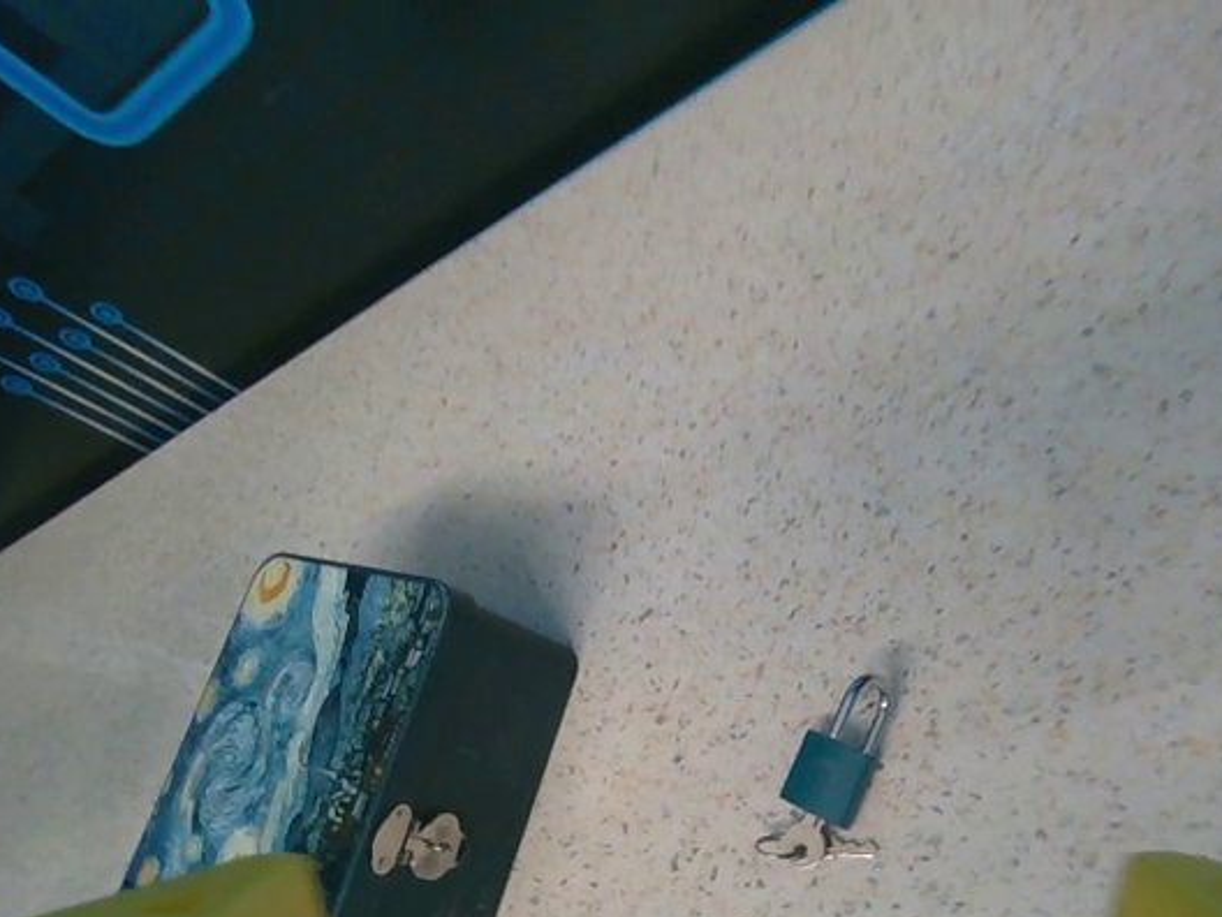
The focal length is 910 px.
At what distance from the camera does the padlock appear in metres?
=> Approx. 0.28 m
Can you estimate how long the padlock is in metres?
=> Approx. 0.05 m
